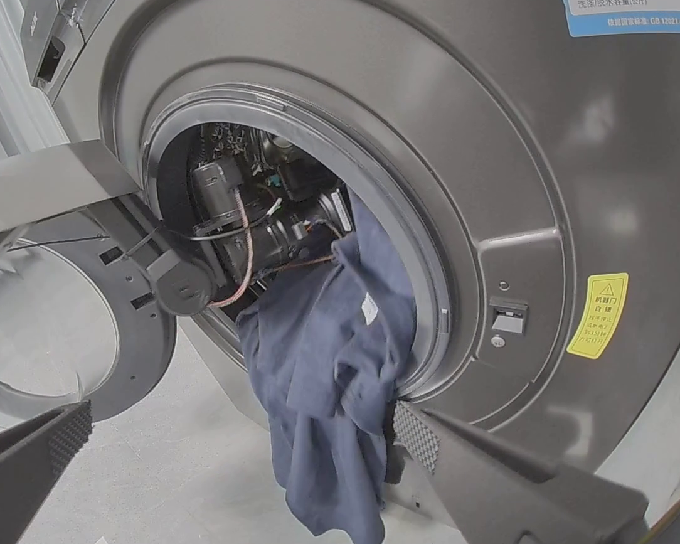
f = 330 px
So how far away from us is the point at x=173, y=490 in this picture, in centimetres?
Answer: Approx. 55.4 centimetres.
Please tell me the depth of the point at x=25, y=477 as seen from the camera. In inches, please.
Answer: Approx. 1.8 inches.
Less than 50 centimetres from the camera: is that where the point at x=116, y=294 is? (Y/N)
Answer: Y.
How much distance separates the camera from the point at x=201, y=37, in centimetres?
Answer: Approx. 15.7 centimetres.
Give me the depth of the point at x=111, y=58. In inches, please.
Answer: Approx. 7.3 inches.
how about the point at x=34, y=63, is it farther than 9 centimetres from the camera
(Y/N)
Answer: Y.
